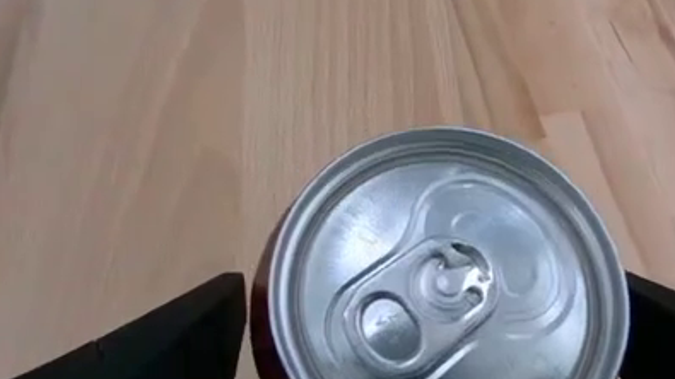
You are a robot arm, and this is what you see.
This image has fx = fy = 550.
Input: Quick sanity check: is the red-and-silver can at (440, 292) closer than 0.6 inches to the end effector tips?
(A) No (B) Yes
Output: A
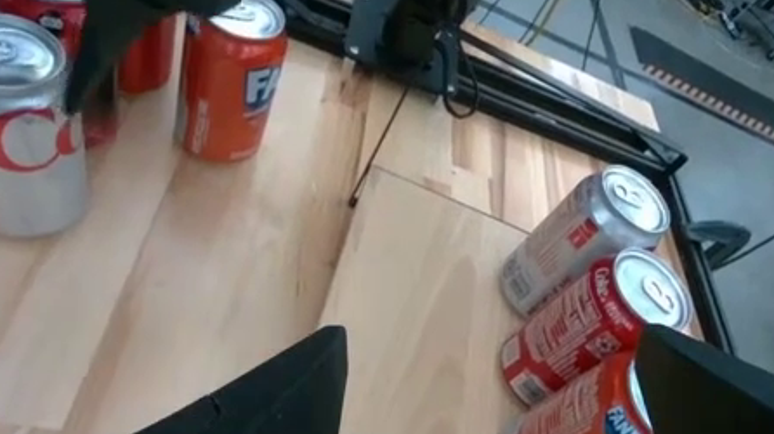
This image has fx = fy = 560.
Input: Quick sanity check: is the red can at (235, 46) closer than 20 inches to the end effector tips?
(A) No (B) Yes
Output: B
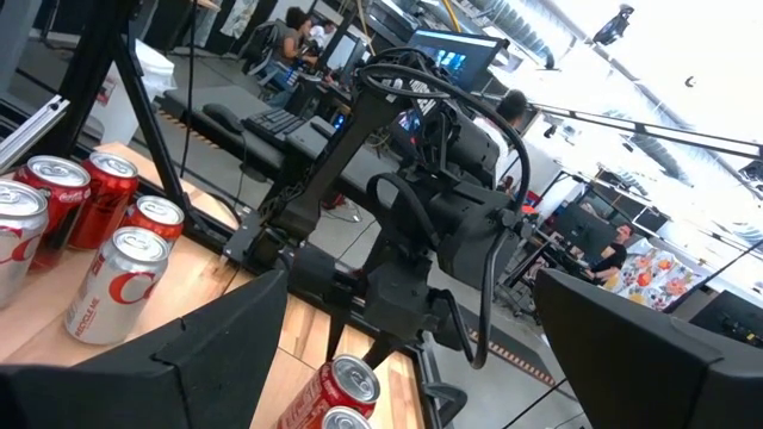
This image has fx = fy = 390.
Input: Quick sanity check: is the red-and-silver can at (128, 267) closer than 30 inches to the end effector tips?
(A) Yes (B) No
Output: A
